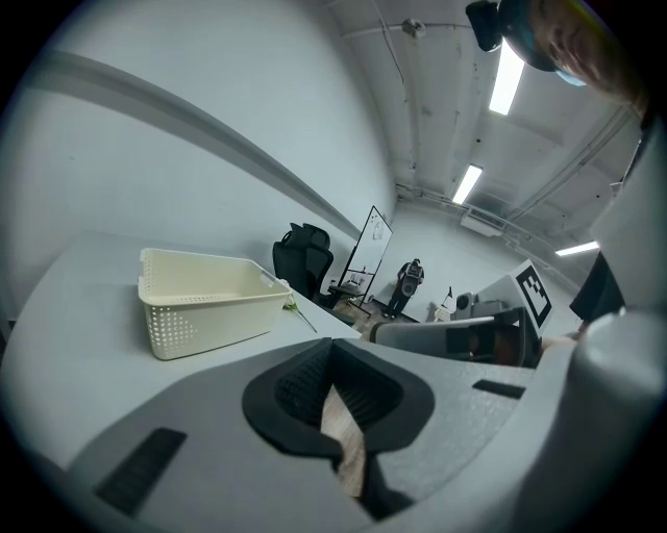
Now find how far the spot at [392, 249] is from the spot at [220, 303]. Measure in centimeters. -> Approx. 428.5 cm.
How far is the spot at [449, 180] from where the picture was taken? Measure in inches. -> Approx. 102.0 in.
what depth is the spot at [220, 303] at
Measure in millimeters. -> Approx. 249 mm.
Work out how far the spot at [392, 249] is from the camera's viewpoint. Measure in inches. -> Approx. 161.8 in.
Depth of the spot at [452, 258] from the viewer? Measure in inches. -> Approx. 137.9 in.
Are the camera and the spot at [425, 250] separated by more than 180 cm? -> Yes.
